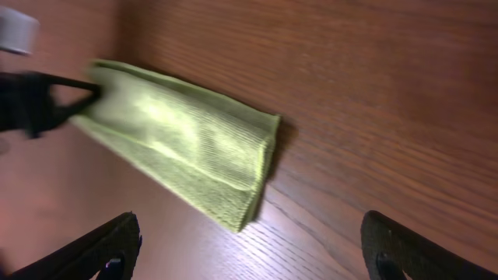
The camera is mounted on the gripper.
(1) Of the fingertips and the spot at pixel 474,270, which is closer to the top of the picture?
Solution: The fingertips are nearer the top of the picture than the spot at pixel 474,270.
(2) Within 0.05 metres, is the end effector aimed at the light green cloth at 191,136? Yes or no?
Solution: no
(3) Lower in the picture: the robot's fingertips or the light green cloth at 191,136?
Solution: In the picture, the robot's fingertips appear lower than the light green cloth at 191,136.
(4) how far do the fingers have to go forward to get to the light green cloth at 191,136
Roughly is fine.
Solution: 16 centimetres from the fingertips.
